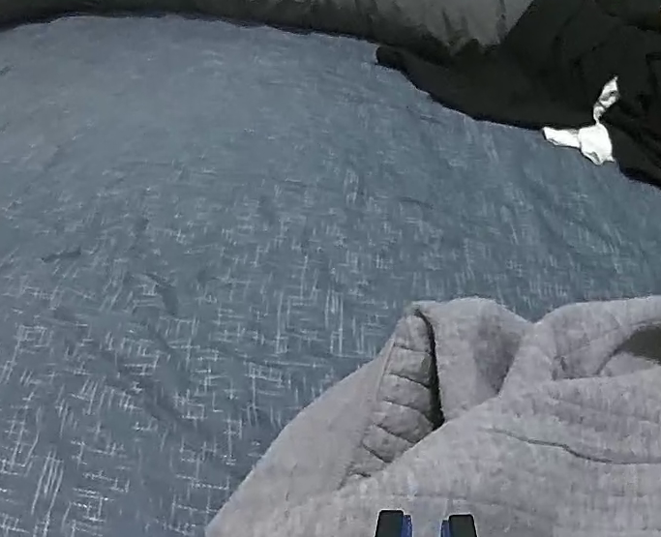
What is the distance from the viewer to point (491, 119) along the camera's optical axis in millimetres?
666

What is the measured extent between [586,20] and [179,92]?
0.56m

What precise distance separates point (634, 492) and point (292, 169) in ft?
1.15

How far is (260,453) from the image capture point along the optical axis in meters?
0.27

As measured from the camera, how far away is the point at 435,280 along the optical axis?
0.40 meters

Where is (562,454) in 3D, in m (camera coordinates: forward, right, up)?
(0.222, 0.095, -0.075)

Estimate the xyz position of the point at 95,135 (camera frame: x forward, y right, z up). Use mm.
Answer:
(477, -202, 118)

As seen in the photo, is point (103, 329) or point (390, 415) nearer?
point (390, 415)

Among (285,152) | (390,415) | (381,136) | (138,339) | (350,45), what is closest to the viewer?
(390,415)

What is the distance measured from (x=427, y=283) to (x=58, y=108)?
0.38m

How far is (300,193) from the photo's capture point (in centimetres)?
45.3

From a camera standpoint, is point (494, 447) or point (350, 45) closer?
point (494, 447)

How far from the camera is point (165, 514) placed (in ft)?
0.78

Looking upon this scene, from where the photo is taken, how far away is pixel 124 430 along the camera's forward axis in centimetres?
26.5

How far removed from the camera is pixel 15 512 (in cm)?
22.0

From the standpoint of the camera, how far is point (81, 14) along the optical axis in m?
0.69

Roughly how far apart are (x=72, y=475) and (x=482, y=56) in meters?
0.69

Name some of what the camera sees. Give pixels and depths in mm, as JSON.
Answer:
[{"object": "blue bedspread", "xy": [34, 312], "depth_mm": 313}, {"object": "grey garment", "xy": [576, 486], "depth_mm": 216}]
